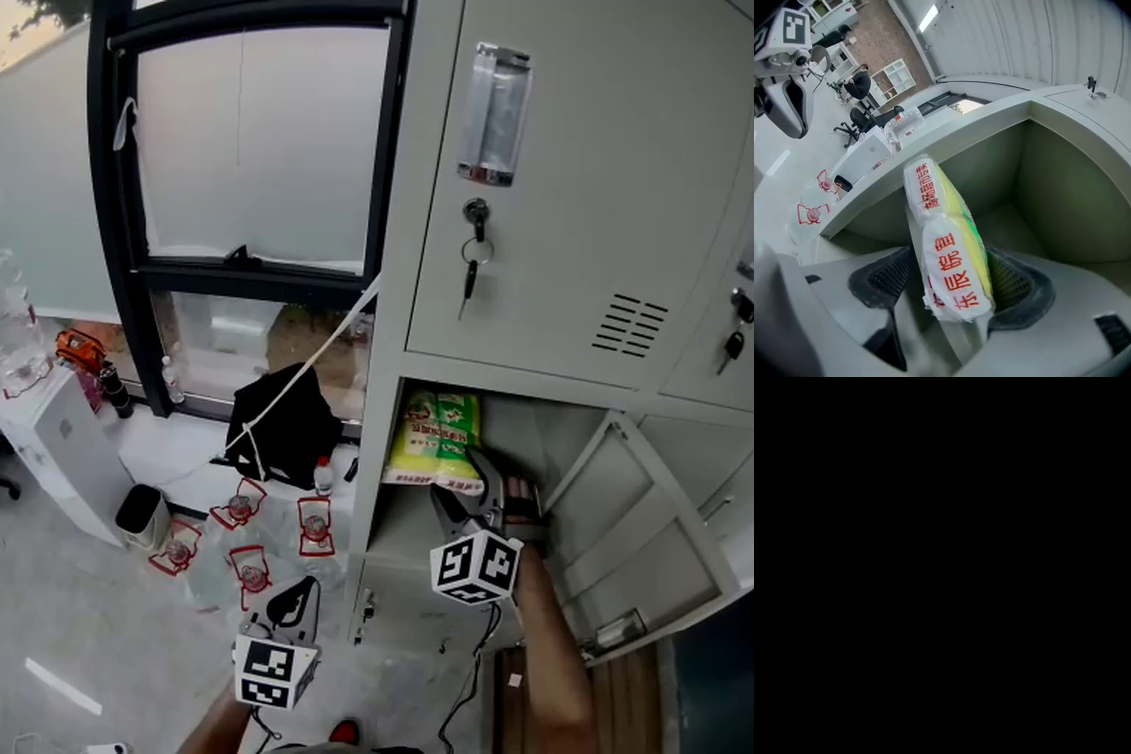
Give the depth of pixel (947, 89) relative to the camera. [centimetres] Looking through the camera, pixel (947, 89) is about 257.5 cm away.
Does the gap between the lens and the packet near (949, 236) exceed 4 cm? Yes
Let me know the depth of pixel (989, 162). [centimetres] The range from the camera to pixel (989, 162) is 19.4 cm.
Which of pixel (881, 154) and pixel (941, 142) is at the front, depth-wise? Of the two, pixel (881, 154) and pixel (941, 142), the one nearest the camera is pixel (941, 142).
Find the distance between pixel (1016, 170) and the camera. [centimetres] Measured from the camera, pixel (1016, 170) is 25.0 cm away.
